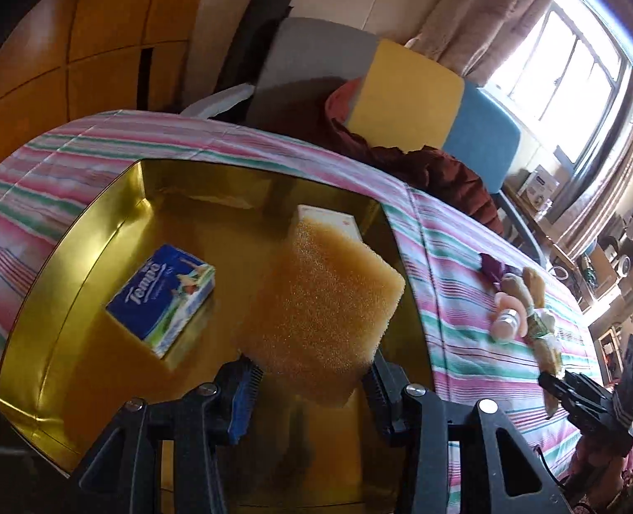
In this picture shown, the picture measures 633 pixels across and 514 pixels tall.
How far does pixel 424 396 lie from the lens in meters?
0.07

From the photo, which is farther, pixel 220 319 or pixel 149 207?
pixel 149 207

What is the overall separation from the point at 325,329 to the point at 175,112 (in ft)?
4.64

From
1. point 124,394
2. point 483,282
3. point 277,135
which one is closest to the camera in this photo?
point 124,394

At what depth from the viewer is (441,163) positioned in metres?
0.58

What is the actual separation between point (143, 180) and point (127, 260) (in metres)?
0.10

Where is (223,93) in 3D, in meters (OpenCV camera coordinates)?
(-0.286, -0.523, 0.644)

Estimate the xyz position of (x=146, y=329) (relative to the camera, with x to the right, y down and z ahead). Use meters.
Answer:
(-0.104, 0.043, 0.126)

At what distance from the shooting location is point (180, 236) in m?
0.22

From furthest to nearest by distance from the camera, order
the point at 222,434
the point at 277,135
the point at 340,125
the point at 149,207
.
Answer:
the point at 340,125 → the point at 277,135 → the point at 149,207 → the point at 222,434

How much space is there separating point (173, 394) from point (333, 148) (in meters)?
0.66

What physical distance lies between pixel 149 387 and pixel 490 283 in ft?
1.46

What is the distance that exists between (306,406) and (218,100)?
2.445 ft

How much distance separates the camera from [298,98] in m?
0.81

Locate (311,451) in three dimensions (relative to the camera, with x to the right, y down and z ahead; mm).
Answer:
(-2, 128, 132)

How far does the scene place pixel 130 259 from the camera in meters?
0.18

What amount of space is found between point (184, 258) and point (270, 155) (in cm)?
25.9

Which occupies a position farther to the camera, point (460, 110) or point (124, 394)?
point (460, 110)

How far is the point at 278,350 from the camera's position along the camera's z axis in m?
0.09

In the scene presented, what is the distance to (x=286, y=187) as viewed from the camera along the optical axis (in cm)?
25.8

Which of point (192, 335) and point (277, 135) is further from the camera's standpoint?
point (277, 135)

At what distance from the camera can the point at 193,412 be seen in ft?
0.20

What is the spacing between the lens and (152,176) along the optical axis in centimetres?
23.1
